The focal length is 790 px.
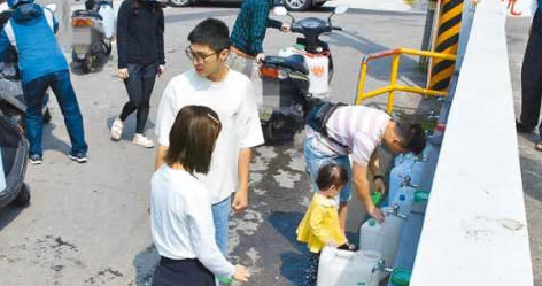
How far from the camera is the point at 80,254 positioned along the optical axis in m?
5.62

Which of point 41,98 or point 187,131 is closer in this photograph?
point 187,131

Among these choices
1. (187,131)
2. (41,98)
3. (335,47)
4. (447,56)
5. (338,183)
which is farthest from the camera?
(335,47)

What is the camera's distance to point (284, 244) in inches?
233

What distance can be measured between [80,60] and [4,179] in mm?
4757

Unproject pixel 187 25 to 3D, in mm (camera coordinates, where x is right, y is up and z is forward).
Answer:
(-1511, 2131, 14524)

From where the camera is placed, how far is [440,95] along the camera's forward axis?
9281 mm

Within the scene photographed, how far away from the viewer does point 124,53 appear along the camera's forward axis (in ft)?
24.9

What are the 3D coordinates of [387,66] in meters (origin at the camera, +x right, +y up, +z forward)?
(1.74, 1.15, 11.76)

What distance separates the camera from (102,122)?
28.1ft

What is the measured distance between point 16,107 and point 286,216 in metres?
3.02

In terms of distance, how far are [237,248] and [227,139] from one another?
1.54m

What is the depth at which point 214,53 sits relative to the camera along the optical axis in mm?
4344

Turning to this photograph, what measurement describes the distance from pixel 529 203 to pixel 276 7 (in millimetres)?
3723

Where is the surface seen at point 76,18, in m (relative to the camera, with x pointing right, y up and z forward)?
(-2.49, 1.58, 10.27)

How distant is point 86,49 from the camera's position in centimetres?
1031

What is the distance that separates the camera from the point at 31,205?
21.1ft

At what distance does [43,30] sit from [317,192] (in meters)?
3.24

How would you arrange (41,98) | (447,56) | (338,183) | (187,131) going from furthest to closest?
(447,56), (41,98), (338,183), (187,131)

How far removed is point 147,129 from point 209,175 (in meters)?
4.26

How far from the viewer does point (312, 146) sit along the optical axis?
5.36 m

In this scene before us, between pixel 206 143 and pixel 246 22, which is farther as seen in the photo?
pixel 246 22

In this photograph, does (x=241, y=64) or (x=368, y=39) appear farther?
(x=368, y=39)
